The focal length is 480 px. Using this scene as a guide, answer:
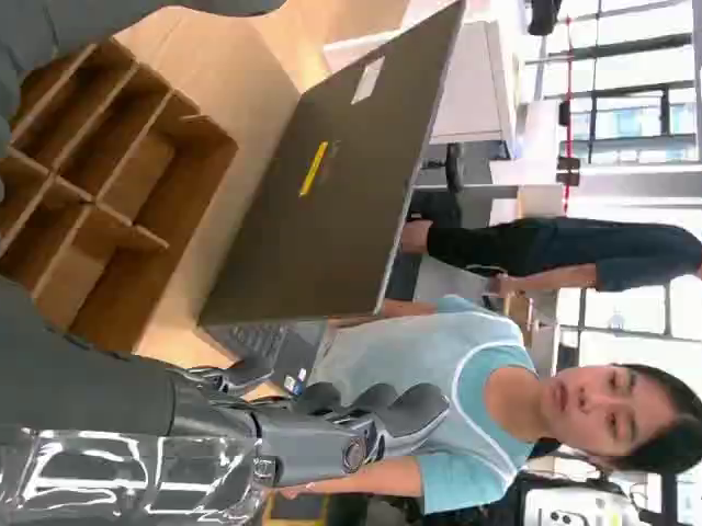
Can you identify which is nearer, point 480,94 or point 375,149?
point 375,149

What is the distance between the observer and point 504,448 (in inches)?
32.35

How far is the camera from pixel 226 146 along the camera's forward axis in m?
0.343

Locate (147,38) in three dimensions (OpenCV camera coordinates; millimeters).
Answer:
(-184, -202, 416)

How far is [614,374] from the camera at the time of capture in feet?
2.447

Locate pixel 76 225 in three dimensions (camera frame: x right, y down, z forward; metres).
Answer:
(-0.159, -0.022, 0.264)

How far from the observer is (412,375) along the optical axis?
2.991 feet

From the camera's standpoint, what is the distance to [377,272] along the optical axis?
0.341 metres

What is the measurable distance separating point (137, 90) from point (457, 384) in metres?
0.743

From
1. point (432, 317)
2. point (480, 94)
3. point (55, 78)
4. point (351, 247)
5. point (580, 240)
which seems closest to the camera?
point (55, 78)

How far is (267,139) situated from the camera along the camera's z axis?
1.911ft

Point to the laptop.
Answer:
(331, 187)

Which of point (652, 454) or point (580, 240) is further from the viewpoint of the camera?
point (580, 240)

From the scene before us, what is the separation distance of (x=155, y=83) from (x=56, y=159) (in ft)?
0.280

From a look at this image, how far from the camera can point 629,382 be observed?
2.391 ft

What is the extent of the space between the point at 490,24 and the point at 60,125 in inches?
20.12

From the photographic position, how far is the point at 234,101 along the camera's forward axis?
1.727ft

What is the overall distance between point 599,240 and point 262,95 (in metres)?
1.953
